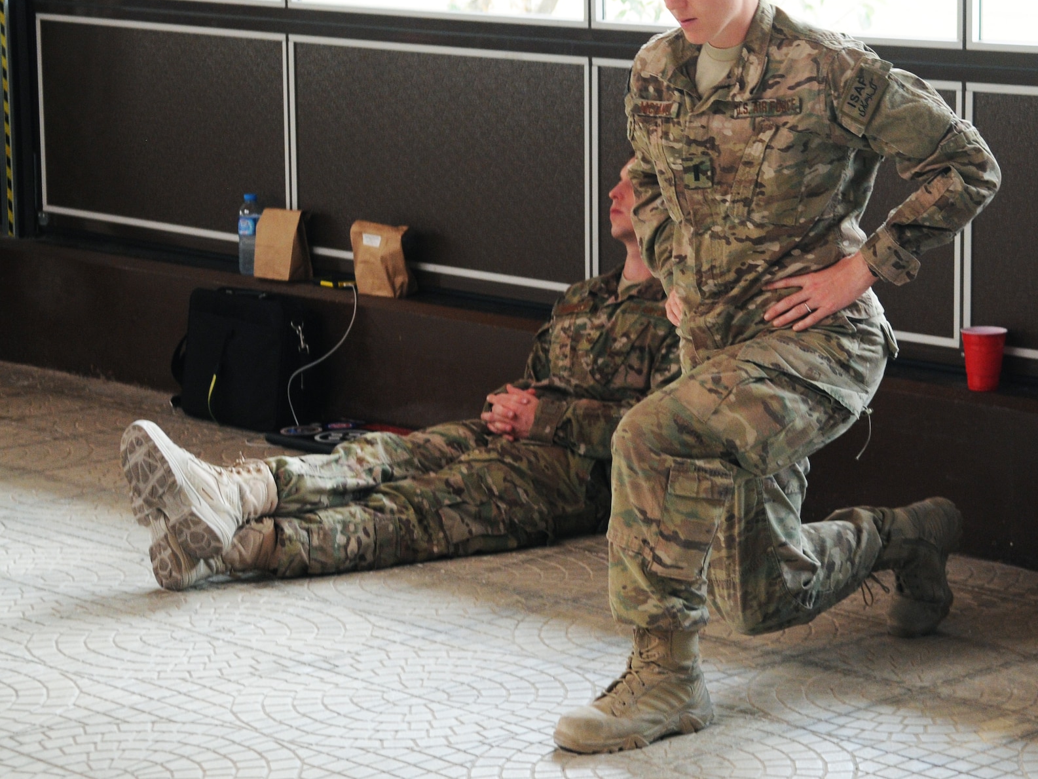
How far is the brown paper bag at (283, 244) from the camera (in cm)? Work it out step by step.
Edges: (283, 208), (283, 281)
Physical size ≈ 26.8 cm
Apparent size = 281 − 208 = 73 px
Focal length ≈ 1800 px
Depth = focal length × physical size ÷ apparent size = 1800 × 26.8 ÷ 73 = 660.8 cm
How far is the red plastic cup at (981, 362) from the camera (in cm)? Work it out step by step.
Edges: (983, 325), (983, 391)
Physical size ≈ 17.5 cm
Apparent size = 391 − 325 = 66 px
Depth = focal length × physical size ÷ apparent size = 1800 × 17.5 ÷ 66 = 477.3 cm
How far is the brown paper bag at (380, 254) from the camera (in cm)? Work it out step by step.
Edges: (381, 223), (381, 296)
Physical size ≈ 25.8 cm
Apparent size = 296 − 223 = 73 px
Depth = focal length × physical size ÷ apparent size = 1800 × 25.8 ÷ 73 = 636.2 cm
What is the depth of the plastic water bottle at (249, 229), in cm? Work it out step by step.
Edges: (252, 193), (242, 274)
Physical size ≈ 31.1 cm
Apparent size = √((252 − 242)² + (274 − 193)²) = 82 px
Depth = focal length × physical size ÷ apparent size = 1800 × 31.1 ÷ 82 = 682.7 cm
